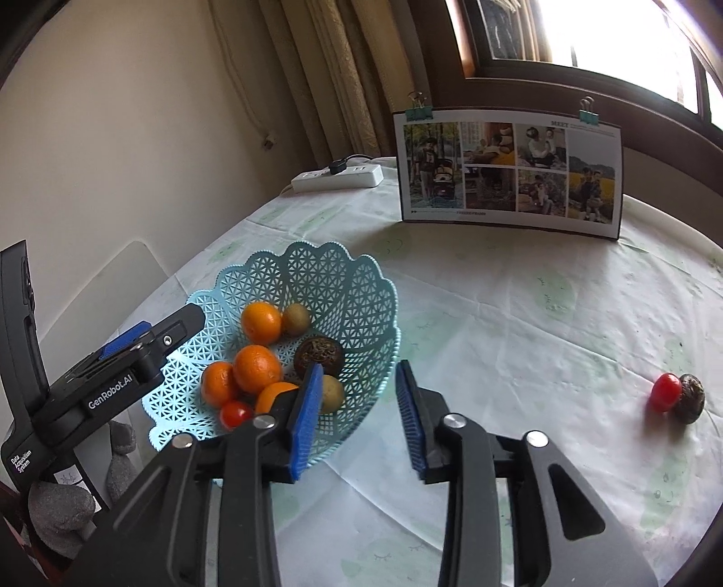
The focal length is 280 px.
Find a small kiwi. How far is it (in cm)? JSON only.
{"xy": [296, 319], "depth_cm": 23.3}
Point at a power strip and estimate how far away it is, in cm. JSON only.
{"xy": [339, 176], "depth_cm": 47.0}
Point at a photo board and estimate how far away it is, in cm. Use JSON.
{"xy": [508, 173], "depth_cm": 26.2}
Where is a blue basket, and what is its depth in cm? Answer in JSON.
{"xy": [357, 289], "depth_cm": 22.3}
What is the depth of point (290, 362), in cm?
22.4
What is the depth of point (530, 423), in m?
0.141
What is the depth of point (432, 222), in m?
0.332
